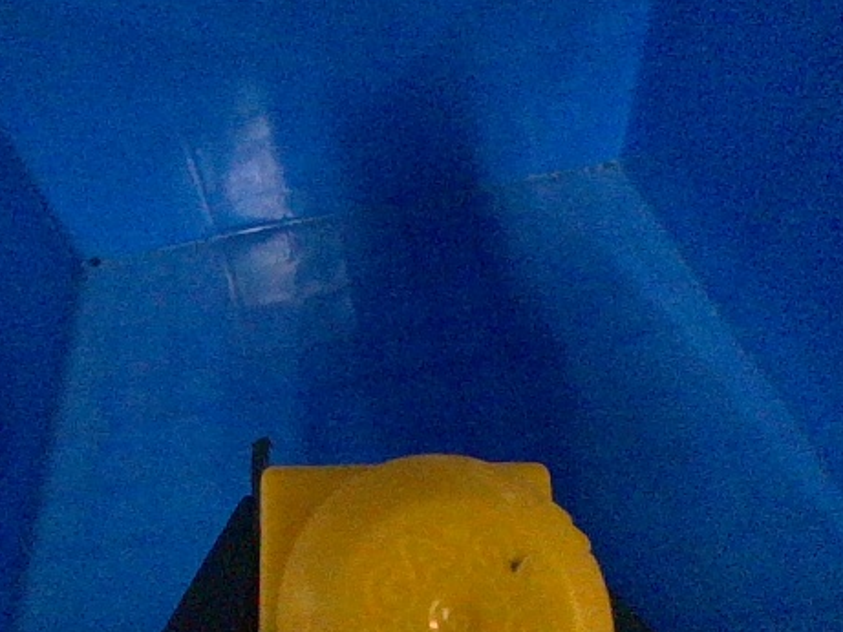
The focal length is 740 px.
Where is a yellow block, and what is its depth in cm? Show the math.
Pixel: (441, 609)
Edge pixels: (261, 620), (612, 618)
Size in pixels = √((612 - 261)² + (620 - 618)²) = 351 px
Real size ≈ 3.2 cm
Distance from the camera = focal length × real size / size in pixels = 740 × 3.2 / 351 = 6.7 cm
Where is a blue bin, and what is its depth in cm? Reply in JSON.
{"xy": [262, 181], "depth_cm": 39.7}
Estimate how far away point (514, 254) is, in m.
0.370
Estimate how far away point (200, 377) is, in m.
0.355
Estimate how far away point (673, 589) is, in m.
0.256
